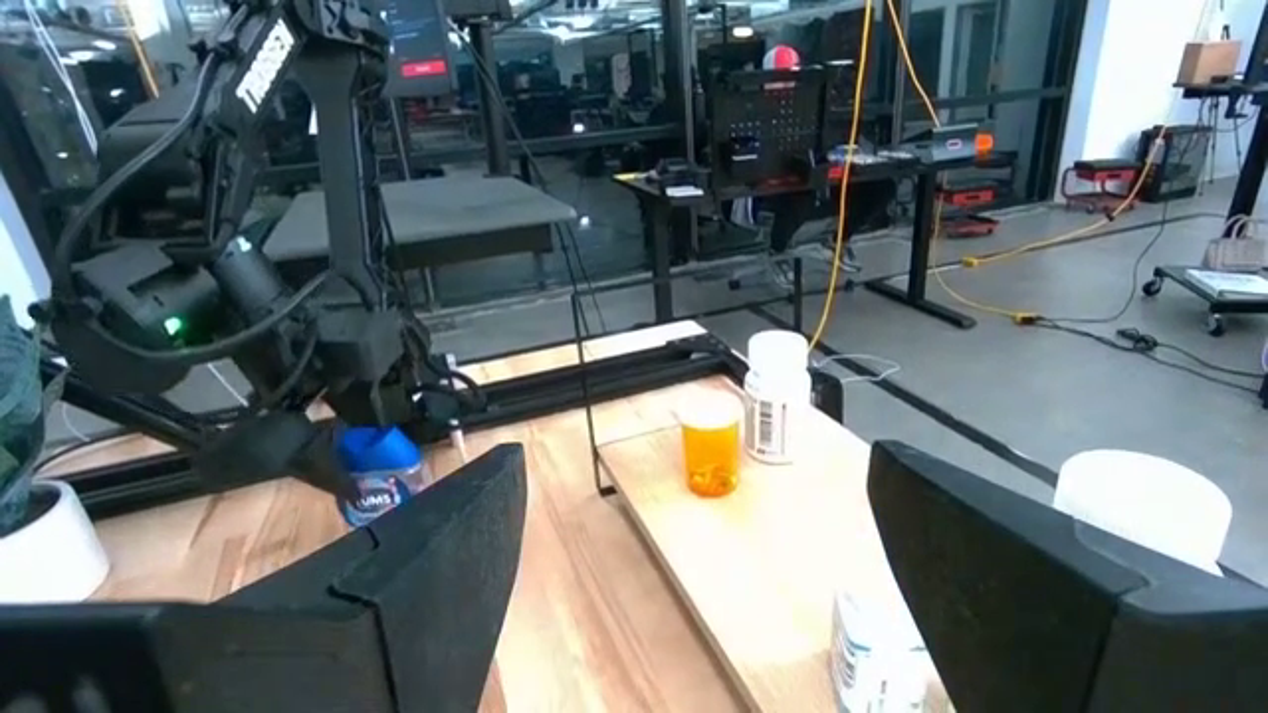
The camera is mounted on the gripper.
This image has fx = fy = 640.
**Question:** Looking at the gripper camera image, is the white bottle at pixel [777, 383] narrower than 0.09 metres?
a) Yes
b) No
**Answer:** a) Yes

**Question:** From the white bottle, which vertical direction in the image leads to the white pot at pixel [54, 565]? Select up or down.
a) up
b) down
**Answer:** b) down

**Question:** Relative to the white pot at pixel [54, 565], tell me if the white bottle is right or left in the image.
a) left
b) right
**Answer:** b) right

